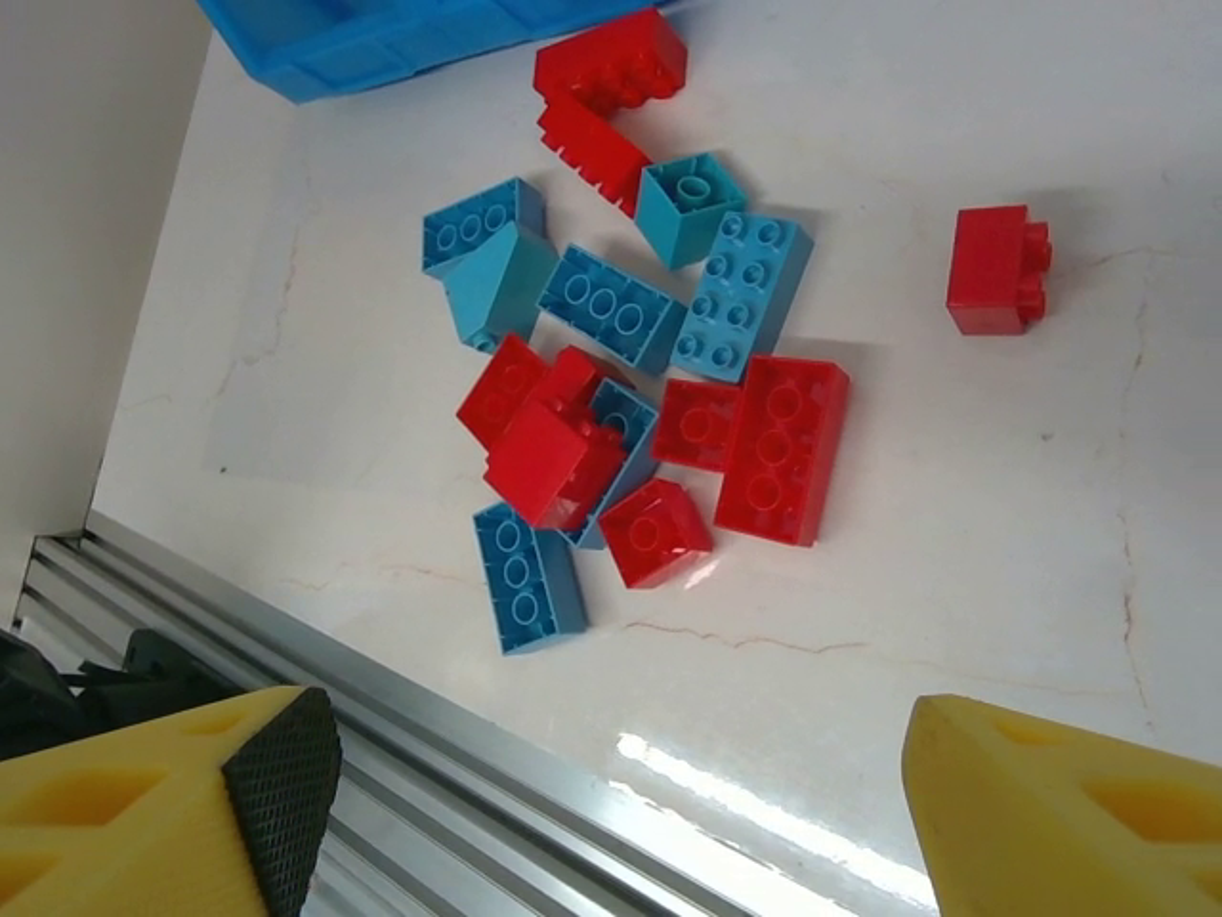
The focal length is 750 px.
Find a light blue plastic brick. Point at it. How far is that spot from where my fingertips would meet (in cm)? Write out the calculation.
Where the fingertips would meet: at (618, 727), depth: about 9.4 cm
Light blue plastic brick: at (760, 253), depth: about 28.1 cm
Forward = object depth - fingertip depth = 28.1 - 9.4 = 18.7 cm
Right of the fingertips: about 5.6 cm
Down from the fingertips: about -11.1 cm
Straight-line distance = sqrt(forward^2 + right^2 + down^2) = sqrt(18.7^2 + 5.6^2 + (-11.1)^2) = 22.5 cm
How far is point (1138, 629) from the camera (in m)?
0.216
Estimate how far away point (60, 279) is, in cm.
62.2
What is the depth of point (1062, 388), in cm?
23.5
